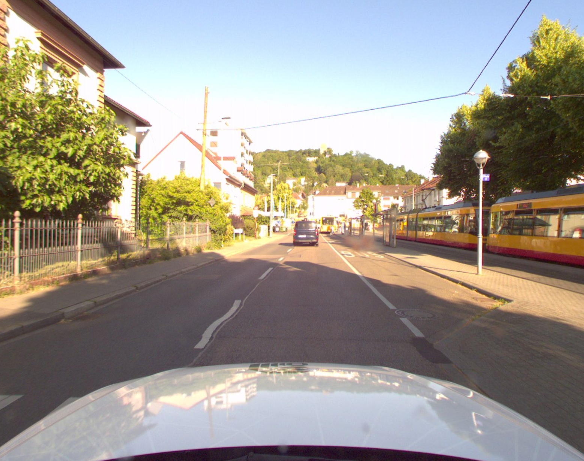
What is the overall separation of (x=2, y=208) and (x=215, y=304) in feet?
16.9

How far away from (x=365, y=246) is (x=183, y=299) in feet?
73.4

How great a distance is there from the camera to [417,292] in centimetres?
875

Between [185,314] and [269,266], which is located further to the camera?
[269,266]

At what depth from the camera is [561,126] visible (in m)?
22.3

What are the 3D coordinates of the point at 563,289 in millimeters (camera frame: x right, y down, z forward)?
(7127, 1537, 10034)

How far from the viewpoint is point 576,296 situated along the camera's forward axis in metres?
8.40

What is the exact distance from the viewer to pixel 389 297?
805cm

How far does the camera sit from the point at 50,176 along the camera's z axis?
8817 mm

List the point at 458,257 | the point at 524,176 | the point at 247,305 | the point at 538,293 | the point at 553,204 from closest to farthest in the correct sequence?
the point at 247,305
the point at 538,293
the point at 553,204
the point at 458,257
the point at 524,176

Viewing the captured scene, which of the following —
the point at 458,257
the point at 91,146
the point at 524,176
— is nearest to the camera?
the point at 91,146

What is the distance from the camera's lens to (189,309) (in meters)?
6.92

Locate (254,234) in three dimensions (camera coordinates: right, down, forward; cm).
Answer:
(-424, 40, 3951)

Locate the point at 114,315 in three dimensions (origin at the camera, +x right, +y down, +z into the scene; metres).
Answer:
(-3.36, 1.58, 6.71)

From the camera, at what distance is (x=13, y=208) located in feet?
28.9

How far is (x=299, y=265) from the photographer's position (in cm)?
1452

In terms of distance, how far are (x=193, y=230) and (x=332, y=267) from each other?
39.6 feet

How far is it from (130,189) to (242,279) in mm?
12370

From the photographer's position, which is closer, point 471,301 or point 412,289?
point 471,301

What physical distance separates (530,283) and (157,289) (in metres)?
9.95

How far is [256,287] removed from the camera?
928 centimetres

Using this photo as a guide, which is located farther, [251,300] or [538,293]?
[538,293]

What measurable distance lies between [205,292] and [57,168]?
489 centimetres
